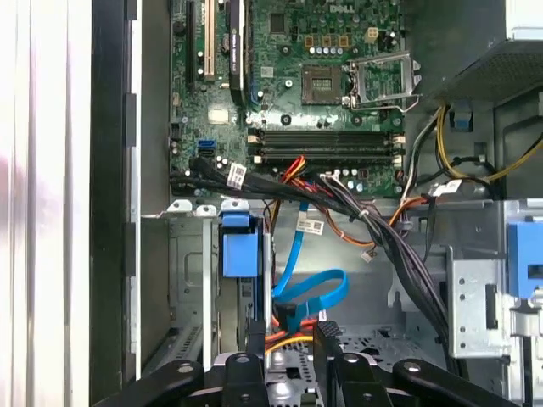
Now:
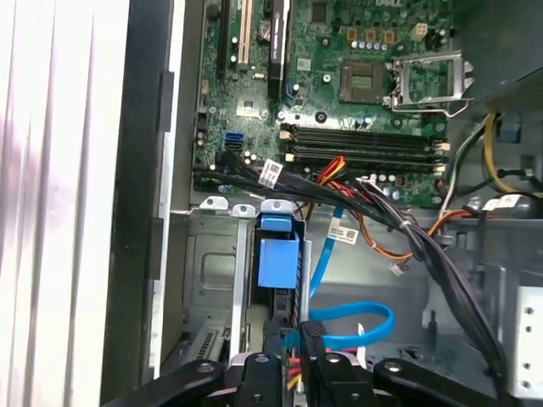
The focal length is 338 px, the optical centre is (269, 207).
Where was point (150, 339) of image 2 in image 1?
[130, 328]
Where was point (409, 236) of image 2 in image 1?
[368, 225]
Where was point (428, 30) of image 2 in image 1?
[380, 33]
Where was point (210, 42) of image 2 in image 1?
[178, 57]
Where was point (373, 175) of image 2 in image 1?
[337, 171]
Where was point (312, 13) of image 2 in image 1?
[271, 24]
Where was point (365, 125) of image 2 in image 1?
[327, 124]
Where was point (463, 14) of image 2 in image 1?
[411, 17]
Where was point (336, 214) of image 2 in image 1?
[302, 208]
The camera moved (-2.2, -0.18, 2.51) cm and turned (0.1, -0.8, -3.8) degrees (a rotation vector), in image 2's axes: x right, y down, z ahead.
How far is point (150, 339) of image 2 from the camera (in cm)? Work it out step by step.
Match in image 1: (130, 328)
Lens distortion: small
With the camera's turn undone = (130, 328) rotated by (-0.1, 0.8, 3.8) degrees = (128, 319)
Disparity in x = 128 - 150 = -22 px
Pixels from centre = 128 - 269 = -141 px
Depth = (focal length · move right - pixels from centre · move ahead) / disparity = (338 · (-2.2) - (-141) · 2.51) / (-22) = (-743.6 - (-353.91)) / (-22) = -389.69 / (-22) = 17.7 cm
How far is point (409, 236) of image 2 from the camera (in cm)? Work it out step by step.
Match in image 1: (368, 225)
Lens distortion: small
With the camera's turn undone = (368, 225) rotated by (-0.1, 0.8, 3.8) degrees = (372, 232)
Disparity in x = 372 - 409 = -37 px
Pixels from centre = 372 - 269 = 103 px
Depth = (focal length · move right - pixels from centre · move ahead) / disparity = (338 · (-2.2) - 103 · 2.51) / (-37) = (-743.6 - 258.53) / (-37) = -1002.13 / (-37) = 27.1 cm
